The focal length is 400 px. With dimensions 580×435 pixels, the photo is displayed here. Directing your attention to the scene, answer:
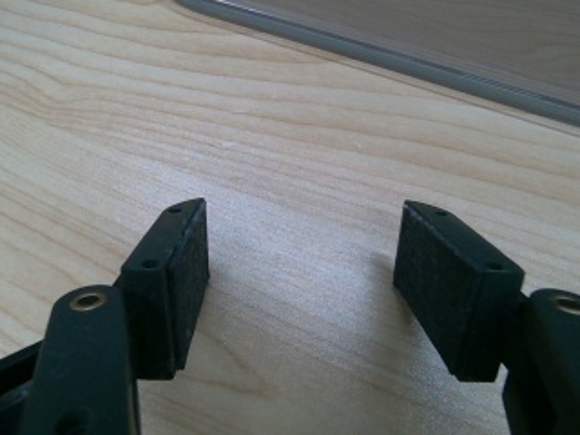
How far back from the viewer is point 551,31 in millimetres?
161

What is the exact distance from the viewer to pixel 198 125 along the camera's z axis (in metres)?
0.132

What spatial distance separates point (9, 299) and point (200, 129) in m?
0.074

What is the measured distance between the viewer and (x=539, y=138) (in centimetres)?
13.5

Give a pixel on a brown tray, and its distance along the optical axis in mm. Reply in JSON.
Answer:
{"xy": [432, 69], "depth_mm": 147}

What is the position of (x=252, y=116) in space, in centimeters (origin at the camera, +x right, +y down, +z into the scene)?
(-1.3, -3.4, 13.4)

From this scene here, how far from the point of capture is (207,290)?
0.344 feet

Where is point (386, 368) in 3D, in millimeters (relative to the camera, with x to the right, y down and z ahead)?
(23, 37, 96)

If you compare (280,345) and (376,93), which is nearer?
(280,345)

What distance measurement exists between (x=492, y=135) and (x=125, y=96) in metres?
0.127

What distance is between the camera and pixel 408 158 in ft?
0.421

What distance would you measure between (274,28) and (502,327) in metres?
0.137

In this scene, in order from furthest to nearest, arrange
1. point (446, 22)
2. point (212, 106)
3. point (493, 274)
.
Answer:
point (446, 22) > point (212, 106) > point (493, 274)

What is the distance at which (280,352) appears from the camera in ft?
0.317

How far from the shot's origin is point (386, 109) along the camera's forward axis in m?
0.139

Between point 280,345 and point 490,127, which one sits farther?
point 490,127

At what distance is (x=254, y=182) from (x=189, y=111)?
1.48 inches

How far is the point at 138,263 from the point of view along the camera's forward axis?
0.213ft
